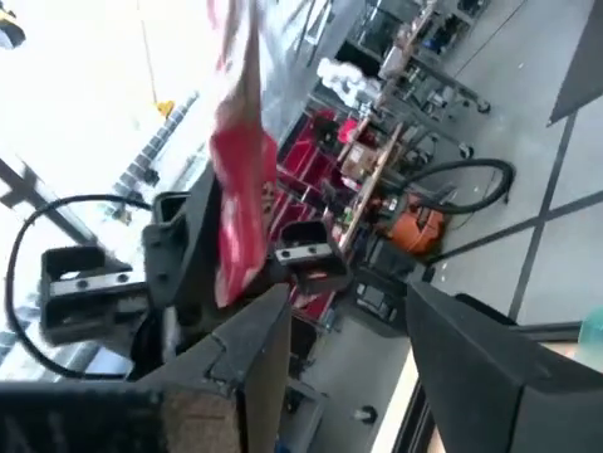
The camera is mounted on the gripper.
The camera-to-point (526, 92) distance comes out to 10 feet.
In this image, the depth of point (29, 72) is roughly 9 feet.
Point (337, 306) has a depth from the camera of 11 feet.
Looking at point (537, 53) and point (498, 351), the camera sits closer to point (498, 351).
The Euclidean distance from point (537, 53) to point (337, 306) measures 9 feet.
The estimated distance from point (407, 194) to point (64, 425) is 11 feet.
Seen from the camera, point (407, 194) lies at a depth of 11 feet.
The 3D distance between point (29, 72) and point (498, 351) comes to 11 feet.
